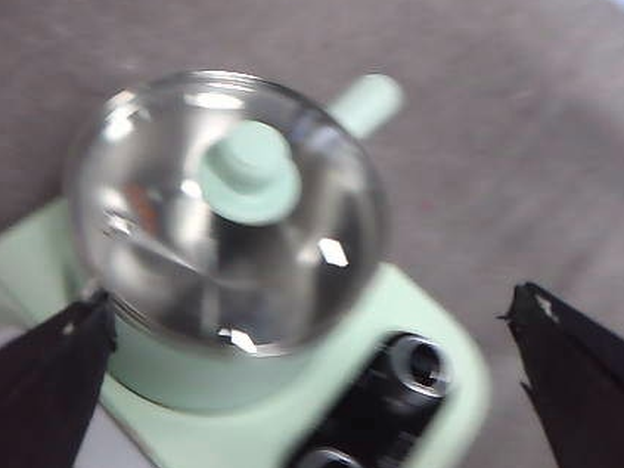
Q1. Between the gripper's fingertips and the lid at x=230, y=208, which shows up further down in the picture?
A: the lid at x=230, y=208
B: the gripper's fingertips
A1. B

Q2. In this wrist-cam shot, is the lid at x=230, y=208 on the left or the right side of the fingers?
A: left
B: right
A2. A

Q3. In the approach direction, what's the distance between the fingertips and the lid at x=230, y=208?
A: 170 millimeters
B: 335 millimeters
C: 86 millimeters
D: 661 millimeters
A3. A

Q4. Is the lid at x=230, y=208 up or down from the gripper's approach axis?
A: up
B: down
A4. B

